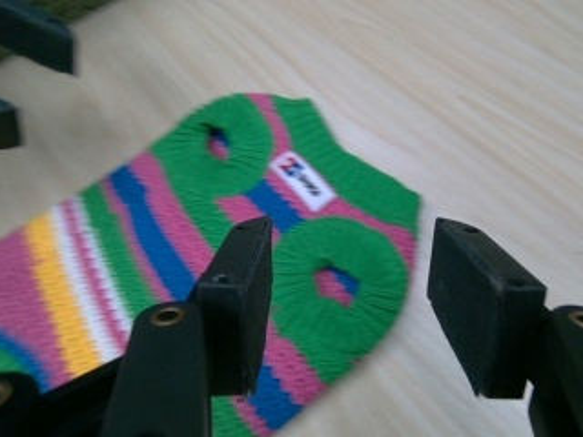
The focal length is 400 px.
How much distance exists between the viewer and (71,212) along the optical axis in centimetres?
22.0

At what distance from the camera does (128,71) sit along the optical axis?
0.897 ft

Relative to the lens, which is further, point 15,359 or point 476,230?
point 15,359

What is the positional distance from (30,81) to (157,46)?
0.302ft

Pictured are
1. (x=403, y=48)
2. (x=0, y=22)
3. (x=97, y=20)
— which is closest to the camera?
(x=0, y=22)

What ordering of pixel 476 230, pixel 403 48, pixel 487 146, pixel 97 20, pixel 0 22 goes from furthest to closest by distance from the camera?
pixel 97 20, pixel 403 48, pixel 487 146, pixel 0 22, pixel 476 230

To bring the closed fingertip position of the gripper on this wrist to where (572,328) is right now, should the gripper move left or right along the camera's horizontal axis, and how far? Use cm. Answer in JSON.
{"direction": "right", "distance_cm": 3.1}

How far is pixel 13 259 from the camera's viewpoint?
211 mm

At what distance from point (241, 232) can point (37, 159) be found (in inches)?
8.49

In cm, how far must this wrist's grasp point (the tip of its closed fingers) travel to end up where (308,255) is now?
7.4

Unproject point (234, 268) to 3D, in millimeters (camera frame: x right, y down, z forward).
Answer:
(-11, 10, 78)

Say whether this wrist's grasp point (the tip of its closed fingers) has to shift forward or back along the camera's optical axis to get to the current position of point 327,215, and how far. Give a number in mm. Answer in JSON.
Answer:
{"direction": "forward", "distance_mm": 81}

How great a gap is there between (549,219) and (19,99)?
333mm

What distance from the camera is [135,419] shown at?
50 millimetres

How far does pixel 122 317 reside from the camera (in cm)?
18.8

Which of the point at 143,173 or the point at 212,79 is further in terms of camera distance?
the point at 212,79

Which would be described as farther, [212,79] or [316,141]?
[212,79]

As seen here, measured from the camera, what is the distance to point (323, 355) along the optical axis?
0.16 metres

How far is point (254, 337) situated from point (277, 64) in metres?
0.21

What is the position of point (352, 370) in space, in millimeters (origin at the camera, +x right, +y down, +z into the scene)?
(26, 65, 168)

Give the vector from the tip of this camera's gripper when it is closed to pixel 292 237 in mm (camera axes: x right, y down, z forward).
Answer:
(-14, 3, 80)

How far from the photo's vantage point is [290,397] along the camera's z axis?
0.16 metres

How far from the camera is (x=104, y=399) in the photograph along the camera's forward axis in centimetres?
6.5

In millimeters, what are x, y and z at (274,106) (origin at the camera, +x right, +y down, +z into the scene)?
(-10, -64, 227)

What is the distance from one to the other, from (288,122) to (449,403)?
0.518ft

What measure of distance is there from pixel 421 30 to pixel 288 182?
0.14 metres

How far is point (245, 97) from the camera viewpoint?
0.23 meters
